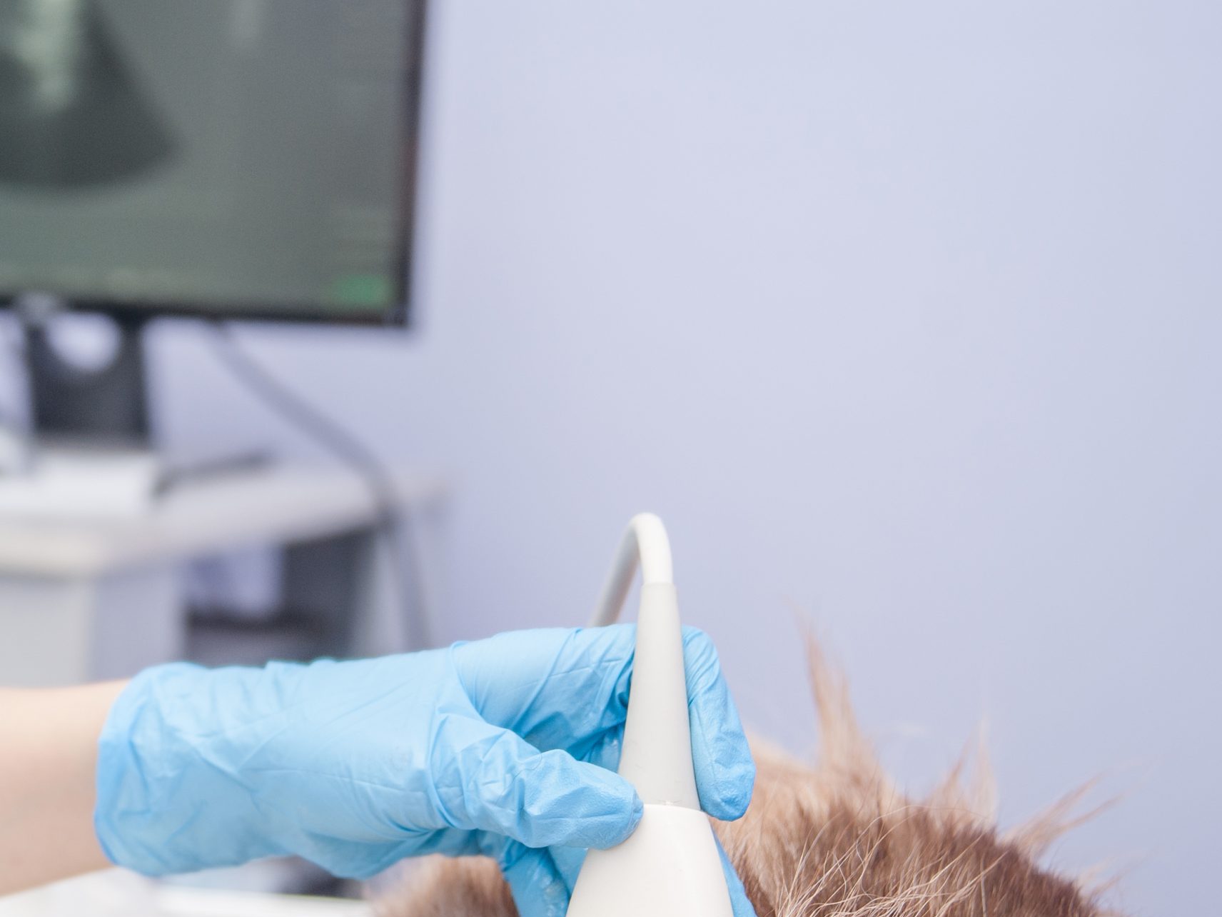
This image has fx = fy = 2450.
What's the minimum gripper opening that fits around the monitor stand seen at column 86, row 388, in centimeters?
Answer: Roughly 11.4 cm.
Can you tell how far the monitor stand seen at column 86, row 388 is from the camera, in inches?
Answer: I'd estimate 71.1 in.
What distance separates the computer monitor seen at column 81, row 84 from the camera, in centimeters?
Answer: The computer monitor seen at column 81, row 84 sits about 176.5 cm away.
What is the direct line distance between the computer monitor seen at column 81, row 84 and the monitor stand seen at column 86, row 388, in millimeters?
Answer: Around 219 mm.
